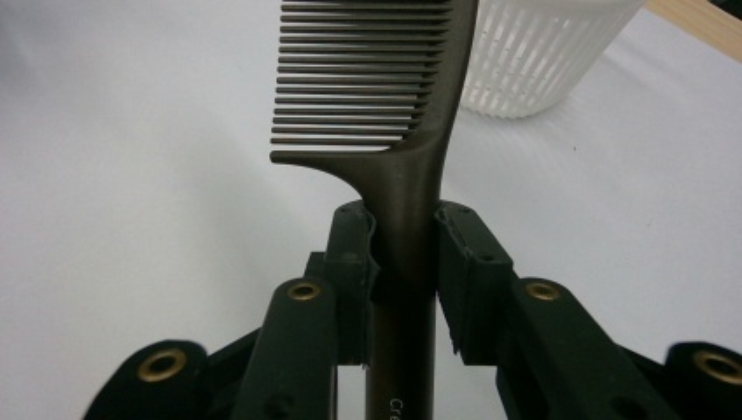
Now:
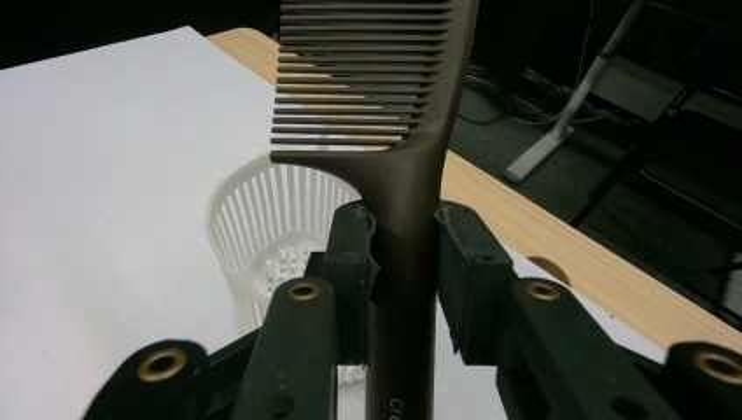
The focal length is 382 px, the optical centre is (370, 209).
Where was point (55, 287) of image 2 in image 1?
[239, 25]
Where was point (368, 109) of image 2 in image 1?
moved
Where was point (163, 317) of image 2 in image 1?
hidden
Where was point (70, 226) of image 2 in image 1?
out of view
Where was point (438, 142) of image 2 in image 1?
on the gripper
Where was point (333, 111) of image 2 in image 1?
moved
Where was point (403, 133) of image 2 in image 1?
moved
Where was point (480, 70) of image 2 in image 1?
out of view
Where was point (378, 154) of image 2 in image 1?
moved
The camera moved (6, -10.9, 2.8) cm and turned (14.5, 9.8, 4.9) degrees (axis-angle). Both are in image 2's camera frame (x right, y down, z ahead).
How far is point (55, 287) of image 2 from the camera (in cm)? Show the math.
Match in image 1: (239, 25)
Lens distortion: small
Corrected for the turn = (239, 25) rotated by (-14.5, -9.8, -4.9) degrees = (164, 138)
Shift in y = 138 - 287 = -149 px
Pixels from centre = 138 - 209 = -71 px
Depth = (focal length × move down - pixels from centre × move ahead) / shift = (382 × (-10.9) - (-71) × 2.8) / (-149) = (-4163.8 - (-198.8)) / (-149) = -3965 / (-149) = 26.6 cm
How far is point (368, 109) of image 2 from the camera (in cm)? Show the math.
Match in image 1: it moved, so can't triangulate
Depth ≈ 9.4 cm
